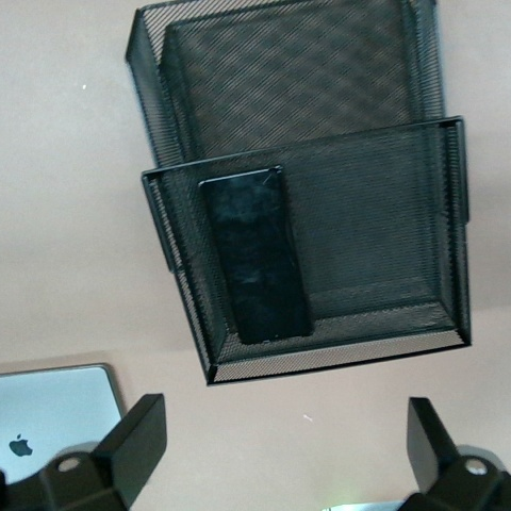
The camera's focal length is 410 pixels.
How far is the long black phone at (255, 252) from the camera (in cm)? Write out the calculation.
Actual size: about 15.1 cm
Endpoints: (239, 175), (274, 340)
Size in pixels = sqrt((274 - 239)^2 + (340 - 175)^2) = 169 px
Depth = focal length * actual size / size in pixels = 410 * 15.1 / 169 = 36.6 cm
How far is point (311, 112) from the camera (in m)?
0.447
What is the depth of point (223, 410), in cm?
57.2
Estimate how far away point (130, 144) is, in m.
0.459
